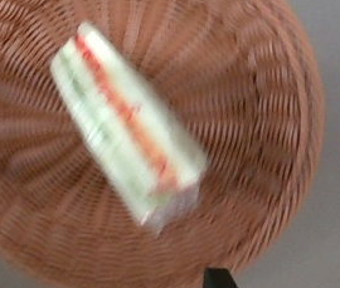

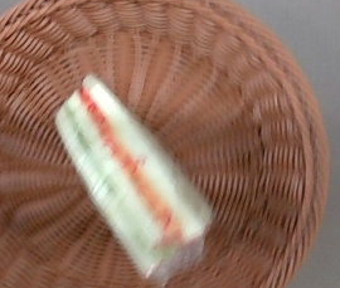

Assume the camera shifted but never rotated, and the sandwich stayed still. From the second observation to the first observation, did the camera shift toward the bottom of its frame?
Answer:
Yes.
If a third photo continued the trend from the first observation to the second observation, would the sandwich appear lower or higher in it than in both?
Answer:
Lower.
